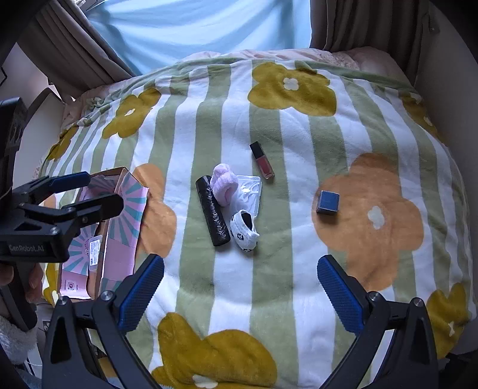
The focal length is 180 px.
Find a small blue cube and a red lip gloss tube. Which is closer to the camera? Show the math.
Small blue cube: pixel (327, 204), depth ≈ 31.1 cm
Red lip gloss tube: pixel (263, 162), depth ≈ 37.0 cm
Depths: 31.1 < 37.0
Closer to the camera: small blue cube
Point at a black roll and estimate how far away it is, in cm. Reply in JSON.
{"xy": [211, 209], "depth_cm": 35.6}
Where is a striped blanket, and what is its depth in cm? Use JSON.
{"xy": [229, 318], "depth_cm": 27.1}
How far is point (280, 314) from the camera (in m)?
0.26
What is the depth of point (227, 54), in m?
0.51
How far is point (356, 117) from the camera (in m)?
0.34
